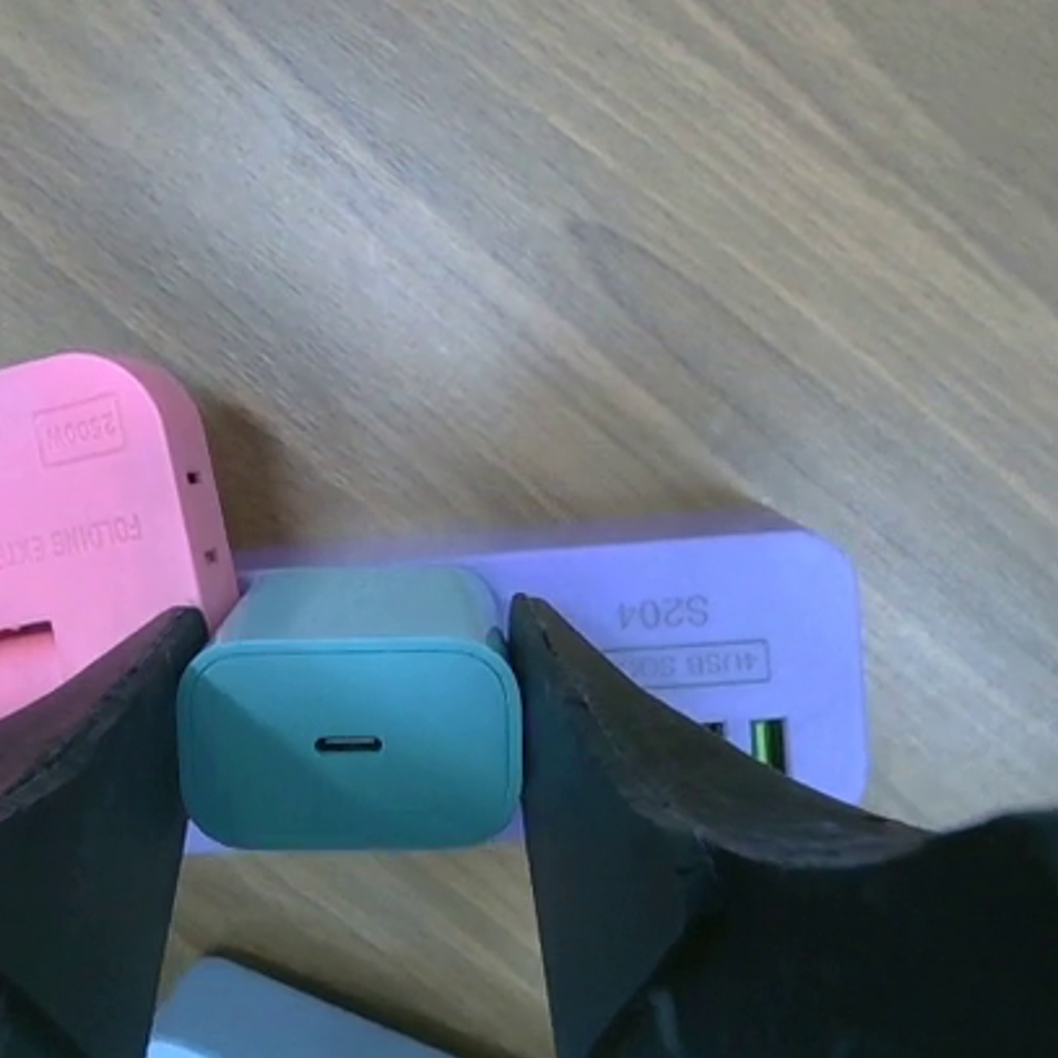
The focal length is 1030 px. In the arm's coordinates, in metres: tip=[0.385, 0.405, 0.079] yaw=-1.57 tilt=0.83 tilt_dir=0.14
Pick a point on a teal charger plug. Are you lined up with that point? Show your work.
Teal charger plug: at (349, 705)
Where the gripper would land if lowered straight down: (357, 626)
Error right in the image: about 0.005 m
Error up in the image: about -0.004 m
Image right, in the arm's axes = (cos(yaw), sin(yaw)) = (cos(-1.57), sin(-1.57)) = (0.001, -1.000)
Image up, in the arm's axes = (-sin(yaw), cos(yaw)) = (1.000, 0.001)
Move = error right * image right + error up * image up = 0.005 * (0.001, -1.000) + (-0.004) * (1.000, 0.001) = (-0.004, -0.005) m
Goal = tip + move = (0.385, 0.405) + (-0.004, -0.005) = (0.381, 0.400) m
Length of the move = sqrt((-0.004)^2 + (-0.005)^2) = 0.006 m
Lined up (within 0.02 m)? 0.006 < 0.02, so yes
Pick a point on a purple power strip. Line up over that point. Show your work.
Purple power strip: at (726, 609)
Where the gripper would land if lowered straight down: (357, 626)
Error right in the image: about 0.055 m
Error up in the image: about 0.000 m
Image right, in the arm's axes = (cos(yaw), sin(yaw)) = (cos(-1.57), sin(-1.57)) = (0.001, -1.000)
Image up, in the arm's axes = (-sin(yaw), cos(yaw)) = (1.000, 0.001)
Move = error right * image right + error up * image up = 0.055 * (0.001, -1.000) + 0.000 * (1.000, 0.001) = (0.000, -0.055) m
Goal = tip + move = (0.385, 0.405) + (0.000, -0.055) = (0.385, 0.350) m
Length of the move = sqrt(0.000^2 + (-0.055)^2) = 0.055 m
Lined up before moving (within 0.02 m)? 0.055 >= 0.02, so no
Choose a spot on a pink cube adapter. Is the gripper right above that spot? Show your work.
Pink cube adapter: at (3, 518)
Where the gripper would land if lowered straight down: (357, 626)
Error right in the image: about -0.056 m
Error up in the image: about 0.016 m
Image right, in the arm's axes = (cos(yaw), sin(yaw)) = (cos(-1.57), sin(-1.57)) = (0.001, -1.000)
Image up, in the arm's axes = (-sin(yaw), cos(yaw)) = (1.000, 0.001)
Move = error right * image right + error up * image up = -0.056 * (0.001, -1.000) + 0.016 * (1.000, 0.001) = (0.016, 0.056) m
Goal = tip + move = (0.385, 0.405) + (0.016, 0.056) = (0.401, 0.461) m
Length of the move = sqrt(0.016^2 + 0.056^2) = 0.058 m
Lined up (within 0.02 m)? 0.058 >= 0.02, so no
